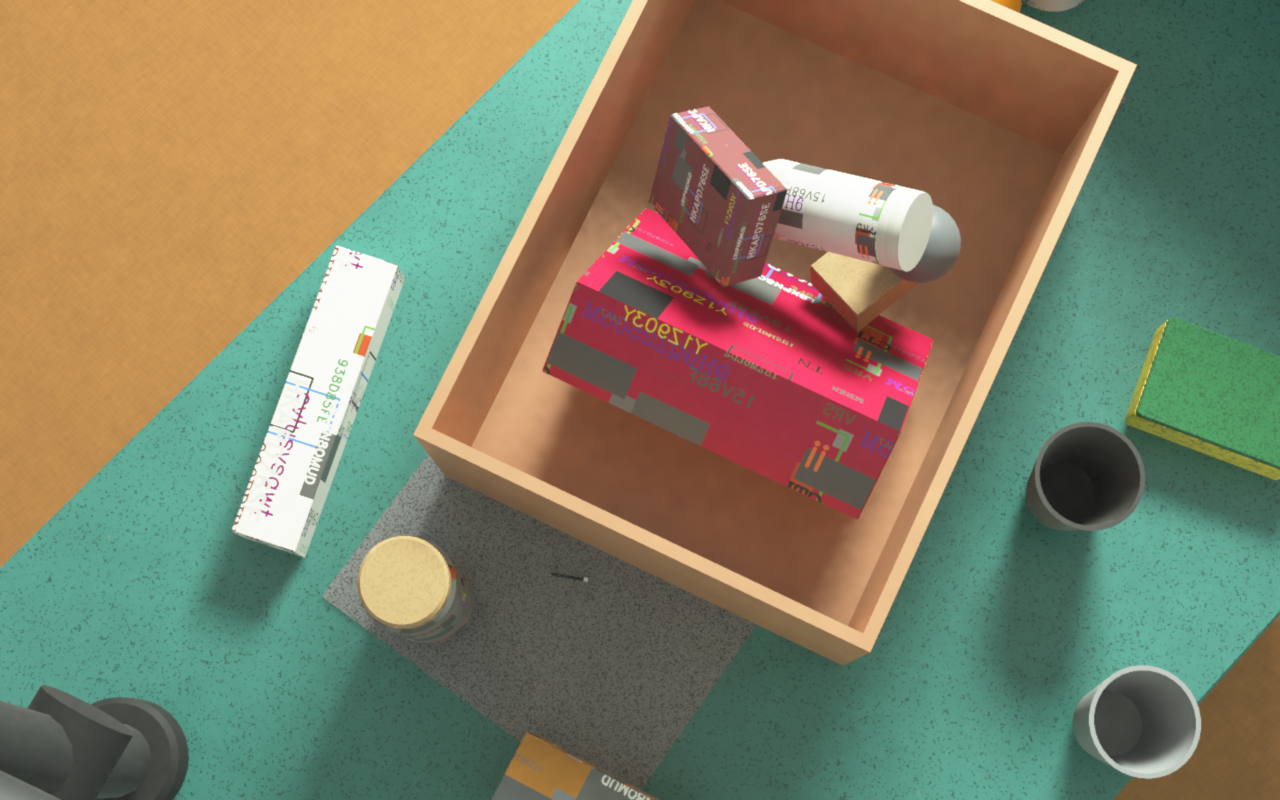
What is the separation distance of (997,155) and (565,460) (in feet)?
1.223

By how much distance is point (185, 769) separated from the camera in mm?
1268

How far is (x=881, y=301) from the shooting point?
122.9cm

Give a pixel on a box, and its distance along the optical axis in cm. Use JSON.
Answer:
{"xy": [740, 364], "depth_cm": 114.7}

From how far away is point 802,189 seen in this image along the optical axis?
1.163 meters

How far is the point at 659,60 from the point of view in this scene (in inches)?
52.73

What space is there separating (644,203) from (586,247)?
0.052 meters

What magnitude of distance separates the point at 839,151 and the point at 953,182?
0.083 meters

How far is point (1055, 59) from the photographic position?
3.960 ft

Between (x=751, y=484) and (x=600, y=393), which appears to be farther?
(x=751, y=484)

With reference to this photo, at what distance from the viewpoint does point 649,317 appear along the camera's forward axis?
3.776ft

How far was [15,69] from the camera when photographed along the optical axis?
2193 millimetres

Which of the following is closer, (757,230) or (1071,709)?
(757,230)

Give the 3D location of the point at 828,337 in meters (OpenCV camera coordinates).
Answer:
(0.121, -0.040, 1.221)

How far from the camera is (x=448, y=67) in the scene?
7.178 ft

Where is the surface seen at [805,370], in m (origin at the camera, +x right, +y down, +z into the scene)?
(0.101, -0.018, 1.163)

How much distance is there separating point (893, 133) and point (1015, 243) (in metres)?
0.116

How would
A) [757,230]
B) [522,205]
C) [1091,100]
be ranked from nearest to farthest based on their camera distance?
1. [757,230]
2. [1091,100]
3. [522,205]
